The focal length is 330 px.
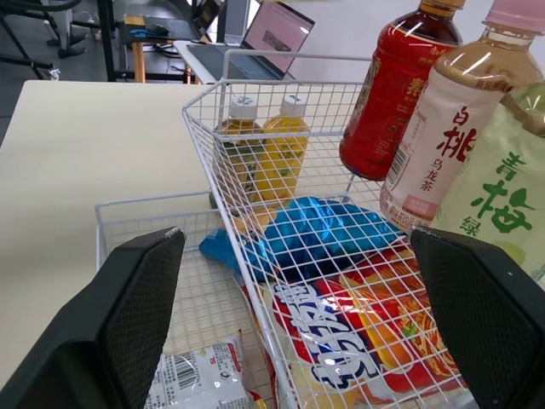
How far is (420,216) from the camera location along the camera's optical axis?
0.772 ft

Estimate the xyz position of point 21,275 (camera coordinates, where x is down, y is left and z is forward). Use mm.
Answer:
(69, 247, 322)

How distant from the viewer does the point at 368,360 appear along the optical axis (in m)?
0.222

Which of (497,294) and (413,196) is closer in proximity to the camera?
(497,294)

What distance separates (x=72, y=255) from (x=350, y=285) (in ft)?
0.933

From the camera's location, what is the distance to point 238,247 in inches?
6.63

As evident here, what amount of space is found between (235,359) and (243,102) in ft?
0.794

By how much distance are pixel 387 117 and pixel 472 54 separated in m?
0.071

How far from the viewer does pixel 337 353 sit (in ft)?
0.739

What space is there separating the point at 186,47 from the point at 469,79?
1.253 m

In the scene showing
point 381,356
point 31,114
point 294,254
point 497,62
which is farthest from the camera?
point 31,114

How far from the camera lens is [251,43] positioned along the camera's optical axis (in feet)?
4.167

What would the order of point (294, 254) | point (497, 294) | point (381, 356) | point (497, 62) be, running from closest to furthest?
point (497, 294) → point (497, 62) → point (381, 356) → point (294, 254)

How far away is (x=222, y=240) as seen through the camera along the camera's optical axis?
0.328 meters

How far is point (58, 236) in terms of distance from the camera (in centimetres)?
36.2

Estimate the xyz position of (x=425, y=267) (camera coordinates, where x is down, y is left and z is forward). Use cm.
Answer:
(1.8, -4.4, 9.6)

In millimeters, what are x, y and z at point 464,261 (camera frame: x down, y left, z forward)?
(13, -43, 75)

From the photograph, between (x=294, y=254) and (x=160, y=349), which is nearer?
(x=160, y=349)

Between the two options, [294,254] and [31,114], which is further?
[31,114]

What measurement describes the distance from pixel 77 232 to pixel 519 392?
0.407m

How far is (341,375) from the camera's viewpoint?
217mm

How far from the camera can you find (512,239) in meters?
0.160

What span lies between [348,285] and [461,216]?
0.384 ft
